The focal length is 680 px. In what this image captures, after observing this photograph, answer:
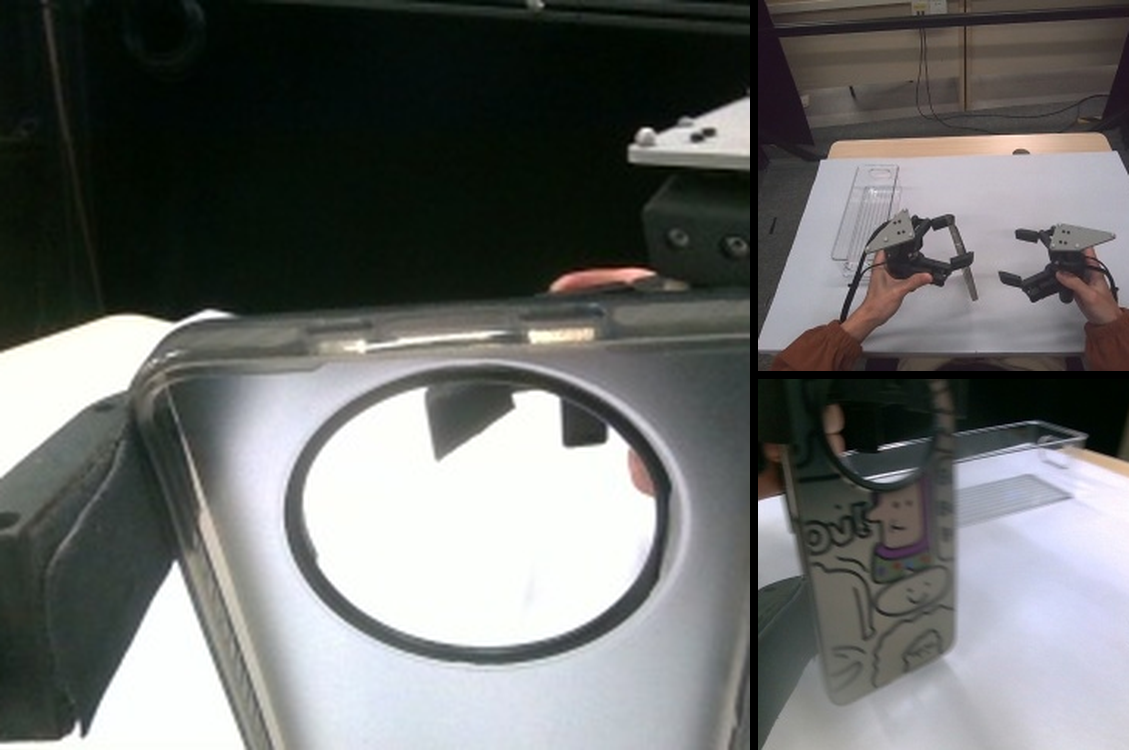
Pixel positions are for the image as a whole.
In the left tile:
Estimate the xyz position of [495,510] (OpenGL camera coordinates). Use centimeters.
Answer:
(1.5, -1.7, -8.4)

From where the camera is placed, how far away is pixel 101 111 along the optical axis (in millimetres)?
1405

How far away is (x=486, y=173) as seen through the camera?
4.000 feet

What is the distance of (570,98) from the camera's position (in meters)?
1.117

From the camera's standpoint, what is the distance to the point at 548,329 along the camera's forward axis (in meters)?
0.071

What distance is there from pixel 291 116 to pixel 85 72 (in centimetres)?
41.5

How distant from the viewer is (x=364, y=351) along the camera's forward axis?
0.242 feet

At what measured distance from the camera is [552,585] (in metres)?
0.087

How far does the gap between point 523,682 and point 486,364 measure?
47mm

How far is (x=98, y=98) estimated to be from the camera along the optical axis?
1.392m

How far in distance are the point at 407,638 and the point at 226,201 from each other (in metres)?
1.465

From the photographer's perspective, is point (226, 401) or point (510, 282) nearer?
point (226, 401)

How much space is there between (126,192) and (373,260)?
1.927 ft

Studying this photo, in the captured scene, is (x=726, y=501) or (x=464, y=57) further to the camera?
(x=464, y=57)

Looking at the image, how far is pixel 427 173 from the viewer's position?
126.7 cm

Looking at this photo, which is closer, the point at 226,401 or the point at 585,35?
the point at 226,401

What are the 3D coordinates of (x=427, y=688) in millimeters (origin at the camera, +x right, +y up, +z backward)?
(7, -44, -93)
